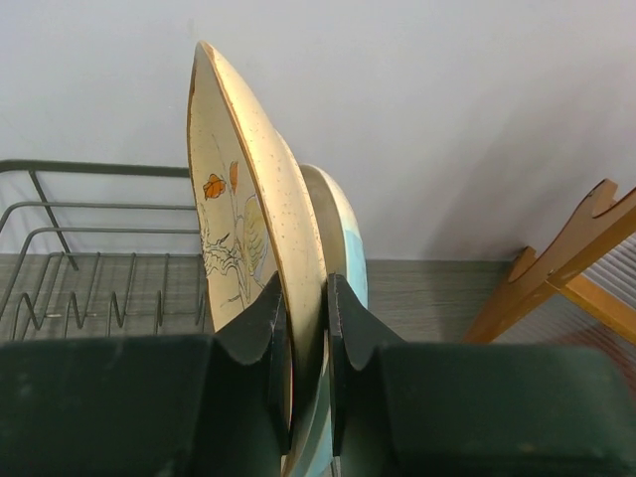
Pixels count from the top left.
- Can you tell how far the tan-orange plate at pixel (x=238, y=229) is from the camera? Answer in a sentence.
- The camera is 190 millimeters from the tan-orange plate at pixel (x=238, y=229).
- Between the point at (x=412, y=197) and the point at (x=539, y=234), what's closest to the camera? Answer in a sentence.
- The nearer one is the point at (x=412, y=197).
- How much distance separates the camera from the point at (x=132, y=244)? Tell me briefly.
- 382 millimeters or so.
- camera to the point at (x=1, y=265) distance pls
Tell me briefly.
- 350 millimeters or so.
